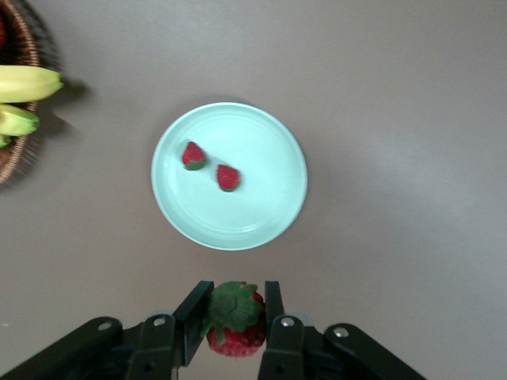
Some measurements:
To drag the wicker basket near 20,49 toward the middle of the image, which side of it do you hold, left or right?
Answer: Right
Would cropping away the right half of this picture keep the part of the wicker basket near 20,49 in view?
Answer: Yes
